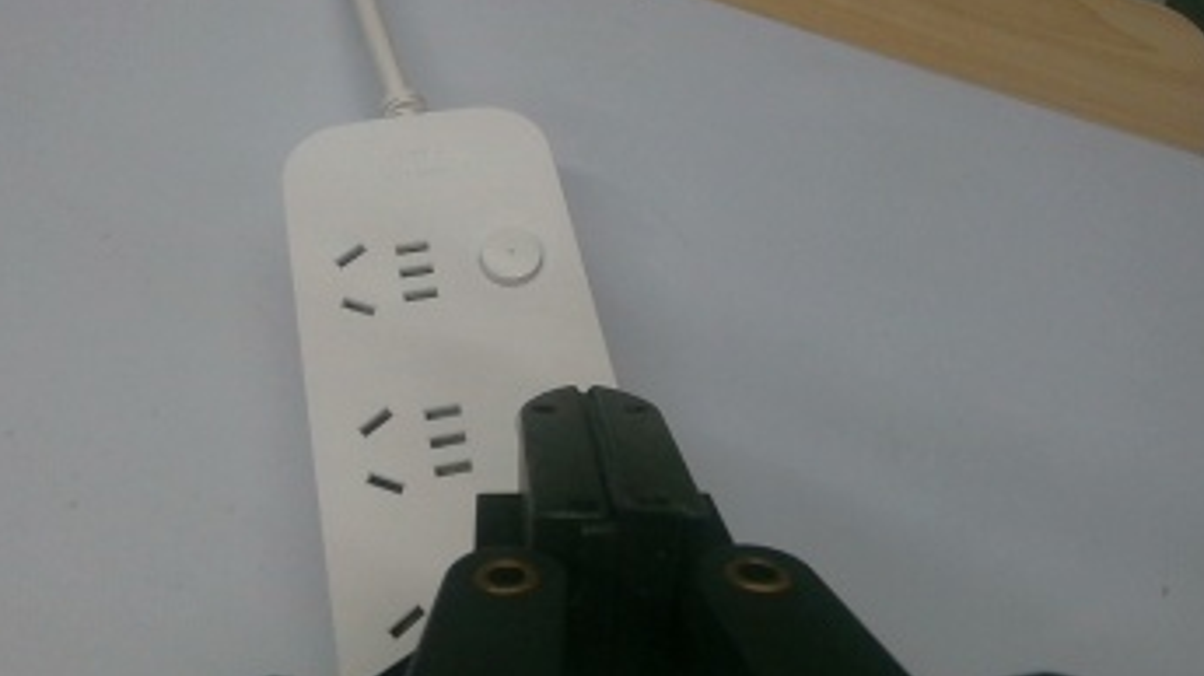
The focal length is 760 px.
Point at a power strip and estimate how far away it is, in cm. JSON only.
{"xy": [414, 334], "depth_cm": 16.9}
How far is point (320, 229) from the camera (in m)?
0.179
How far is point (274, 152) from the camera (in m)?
0.225
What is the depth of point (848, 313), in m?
0.214
